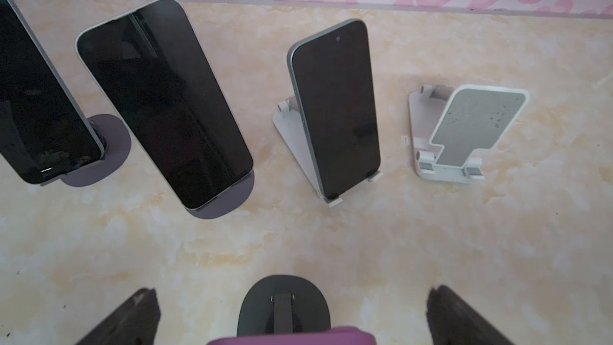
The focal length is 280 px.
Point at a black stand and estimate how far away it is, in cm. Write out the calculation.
Pixel: (285, 306)
Edge pixels: (241, 306), (326, 302)
Size in the image = sqrt((326 - 241)**2 + (306 - 302)**2) = 85 px
Physical size ~ 7.8 cm
Distance from the camera = focal length * physical size / size in the image = 280 * 7.8 / 85 = 25.7 cm
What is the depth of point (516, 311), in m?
0.256
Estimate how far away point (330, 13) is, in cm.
42.9
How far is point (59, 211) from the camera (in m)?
0.293
